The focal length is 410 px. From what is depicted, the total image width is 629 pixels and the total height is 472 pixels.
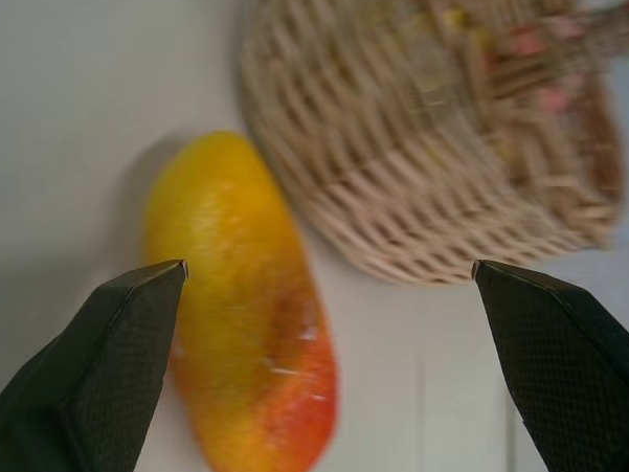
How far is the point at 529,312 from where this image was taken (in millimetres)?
80

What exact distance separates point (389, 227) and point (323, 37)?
8.2 centimetres

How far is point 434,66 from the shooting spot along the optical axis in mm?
141

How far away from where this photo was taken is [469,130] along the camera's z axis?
0.479 ft

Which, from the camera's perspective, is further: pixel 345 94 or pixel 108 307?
pixel 345 94

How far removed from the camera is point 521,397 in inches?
3.23

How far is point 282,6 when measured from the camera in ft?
0.528

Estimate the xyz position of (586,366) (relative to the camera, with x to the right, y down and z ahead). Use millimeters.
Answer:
(42, 20, 64)

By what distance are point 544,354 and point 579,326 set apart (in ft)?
0.035

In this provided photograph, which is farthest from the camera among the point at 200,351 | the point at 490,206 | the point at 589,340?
the point at 490,206

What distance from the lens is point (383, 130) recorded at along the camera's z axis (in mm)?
157

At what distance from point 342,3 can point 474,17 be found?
0.151 feet

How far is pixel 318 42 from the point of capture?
157 millimetres

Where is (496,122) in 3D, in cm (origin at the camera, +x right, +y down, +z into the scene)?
(6.3, -3.9, 14.4)

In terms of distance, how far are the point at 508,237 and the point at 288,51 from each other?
0.122 meters

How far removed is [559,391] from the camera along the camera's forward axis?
7.1 cm

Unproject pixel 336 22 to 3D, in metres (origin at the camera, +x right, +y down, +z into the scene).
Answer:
(0.008, -0.079, 0.151)

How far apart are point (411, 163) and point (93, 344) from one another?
13.0 cm

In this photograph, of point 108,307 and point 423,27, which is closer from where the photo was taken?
point 108,307

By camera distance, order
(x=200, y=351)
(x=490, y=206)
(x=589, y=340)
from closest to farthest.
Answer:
(x=589, y=340), (x=200, y=351), (x=490, y=206)

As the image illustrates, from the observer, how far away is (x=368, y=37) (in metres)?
0.147

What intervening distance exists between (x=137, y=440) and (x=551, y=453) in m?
0.073

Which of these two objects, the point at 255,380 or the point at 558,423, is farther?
the point at 255,380
